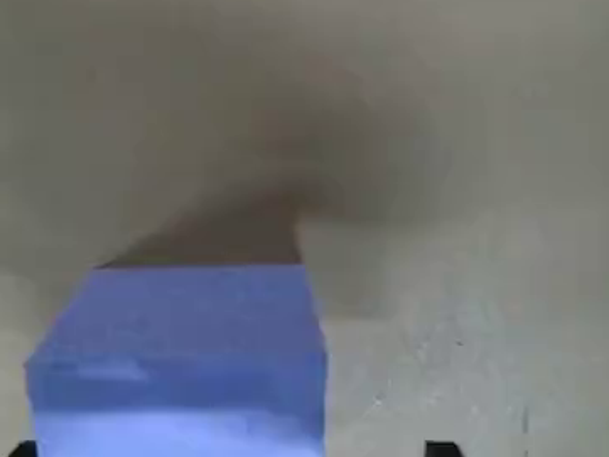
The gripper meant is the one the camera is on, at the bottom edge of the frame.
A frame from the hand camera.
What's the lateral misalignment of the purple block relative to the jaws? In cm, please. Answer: left: 0.9 centimetres
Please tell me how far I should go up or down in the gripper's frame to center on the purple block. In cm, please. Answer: up: 1.7 centimetres
